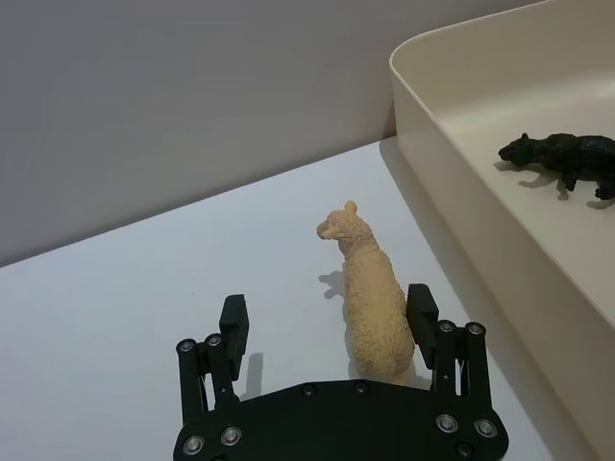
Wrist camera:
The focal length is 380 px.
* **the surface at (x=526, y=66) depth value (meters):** 0.320
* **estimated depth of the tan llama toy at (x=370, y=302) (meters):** 0.171
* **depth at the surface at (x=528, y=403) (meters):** 0.180
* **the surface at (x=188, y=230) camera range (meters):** 0.293
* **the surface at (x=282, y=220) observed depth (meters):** 0.286
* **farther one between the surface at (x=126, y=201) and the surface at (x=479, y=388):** surface at (x=126, y=201)
